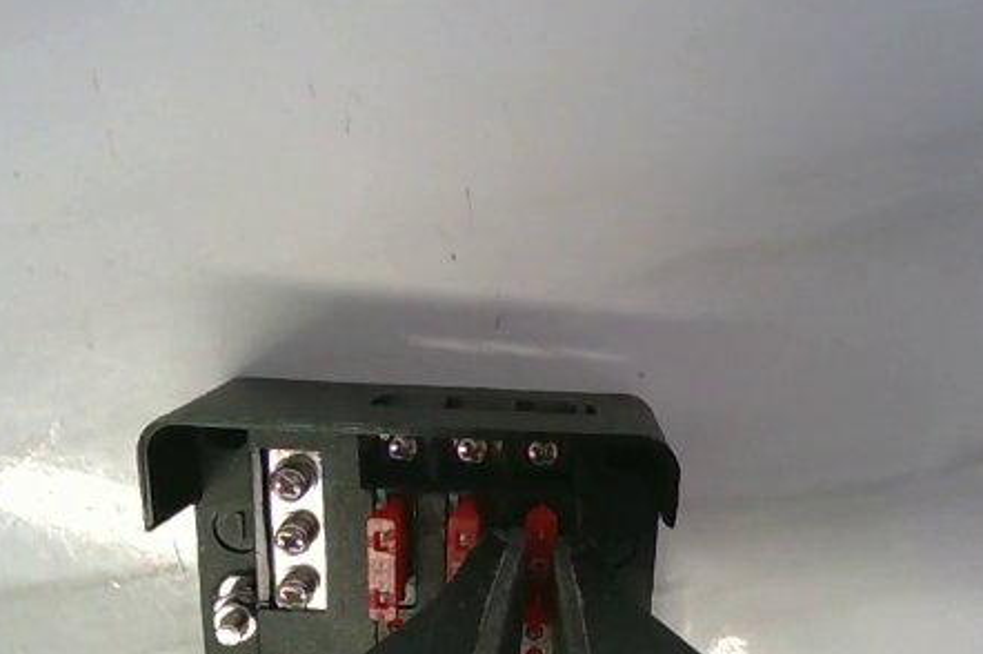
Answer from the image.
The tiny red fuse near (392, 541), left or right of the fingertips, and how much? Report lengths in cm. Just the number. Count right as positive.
-2.2

